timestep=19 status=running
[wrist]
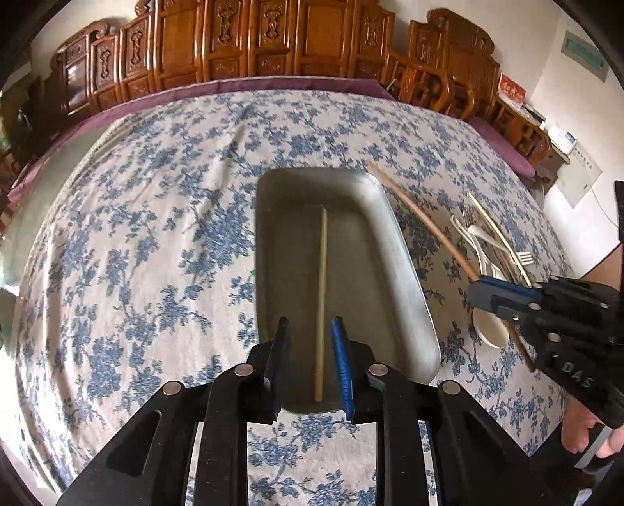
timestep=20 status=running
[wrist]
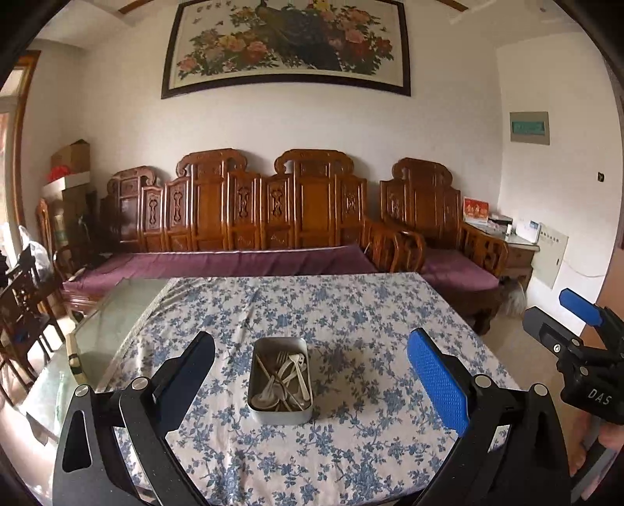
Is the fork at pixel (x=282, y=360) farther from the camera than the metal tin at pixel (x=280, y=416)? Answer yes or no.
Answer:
Yes.
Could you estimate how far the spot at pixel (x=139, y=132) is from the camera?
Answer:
Approx. 126.1 centimetres.
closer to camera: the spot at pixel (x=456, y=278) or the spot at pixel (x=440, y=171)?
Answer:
The spot at pixel (x=456, y=278).
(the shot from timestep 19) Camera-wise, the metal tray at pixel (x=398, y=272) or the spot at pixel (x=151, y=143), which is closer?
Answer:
The metal tray at pixel (x=398, y=272).
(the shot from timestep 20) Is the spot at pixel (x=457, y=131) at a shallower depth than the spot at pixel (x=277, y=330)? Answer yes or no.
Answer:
No.
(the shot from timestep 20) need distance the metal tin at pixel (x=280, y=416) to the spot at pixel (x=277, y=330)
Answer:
Approx. 30.3 centimetres.
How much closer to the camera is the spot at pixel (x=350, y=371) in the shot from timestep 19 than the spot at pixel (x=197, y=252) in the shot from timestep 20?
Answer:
138.4 centimetres.
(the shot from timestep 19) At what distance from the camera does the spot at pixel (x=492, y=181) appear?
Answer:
Approx. 38.7 centimetres.
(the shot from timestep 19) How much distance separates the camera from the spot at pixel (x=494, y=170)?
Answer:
Approx. 41.7 centimetres.
